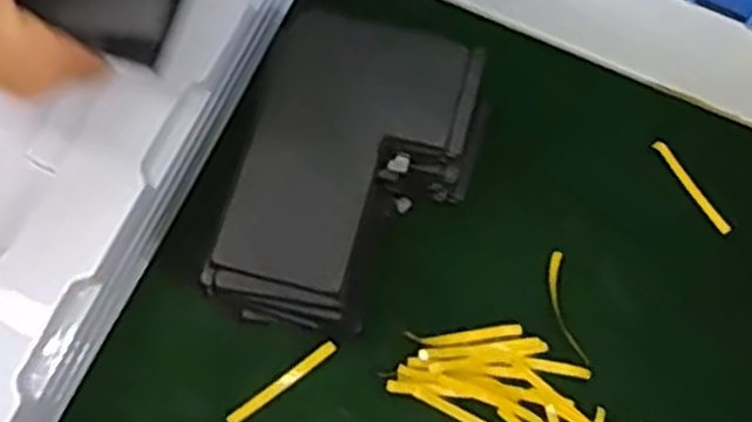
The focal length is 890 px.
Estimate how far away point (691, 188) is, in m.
0.31
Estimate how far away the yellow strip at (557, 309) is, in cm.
29.6
